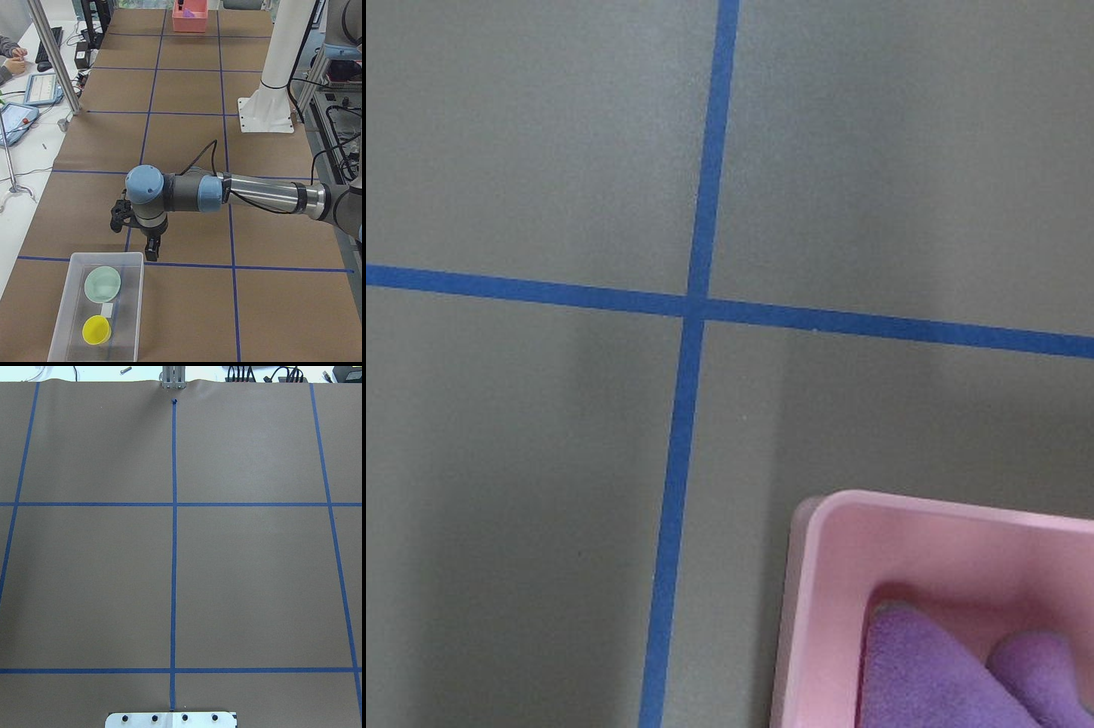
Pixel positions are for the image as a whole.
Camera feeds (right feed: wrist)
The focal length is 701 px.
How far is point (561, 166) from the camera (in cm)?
33.8
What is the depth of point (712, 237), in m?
0.334
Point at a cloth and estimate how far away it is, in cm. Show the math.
Position in the image: (961, 666)
Edge pixels: (865, 665), (1072, 665)
Span in the image = 1072 - 865 = 207 px
Physical span ≈ 8.6 cm
Distance = focal length · physical span / span in the image = 701 · 8.6 / 207 = 29.1 cm
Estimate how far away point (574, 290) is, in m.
0.332
